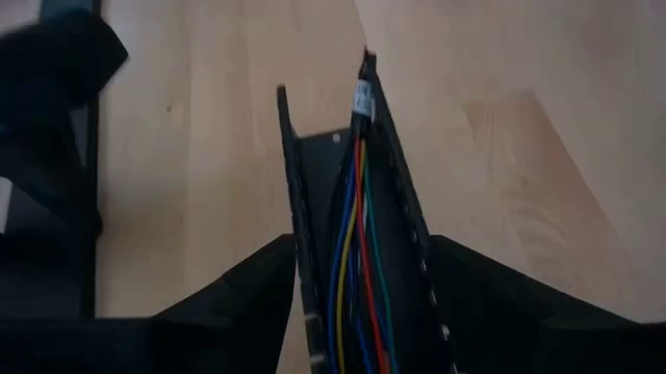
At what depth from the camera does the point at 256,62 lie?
0.240m

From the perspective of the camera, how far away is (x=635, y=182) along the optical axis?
16.1 cm

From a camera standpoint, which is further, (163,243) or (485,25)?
(485,25)

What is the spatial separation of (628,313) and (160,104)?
0.285 metres

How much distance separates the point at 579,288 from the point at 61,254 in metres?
0.265

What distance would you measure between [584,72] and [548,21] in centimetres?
4.8

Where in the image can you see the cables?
(354, 274)

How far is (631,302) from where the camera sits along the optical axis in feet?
0.457

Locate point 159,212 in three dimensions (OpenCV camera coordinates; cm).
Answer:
(-10.3, 1.3, 19.6)

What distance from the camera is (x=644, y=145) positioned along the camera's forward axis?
0.168m

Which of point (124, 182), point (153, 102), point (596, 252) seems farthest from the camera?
point (153, 102)

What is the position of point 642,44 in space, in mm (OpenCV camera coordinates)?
(181, -86, 197)

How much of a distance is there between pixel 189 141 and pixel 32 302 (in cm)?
12.0

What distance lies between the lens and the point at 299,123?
210 millimetres

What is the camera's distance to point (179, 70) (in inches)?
9.78

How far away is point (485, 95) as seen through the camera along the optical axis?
0.199 metres

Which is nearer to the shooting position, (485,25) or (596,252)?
(596,252)

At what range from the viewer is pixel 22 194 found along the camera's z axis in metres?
0.211
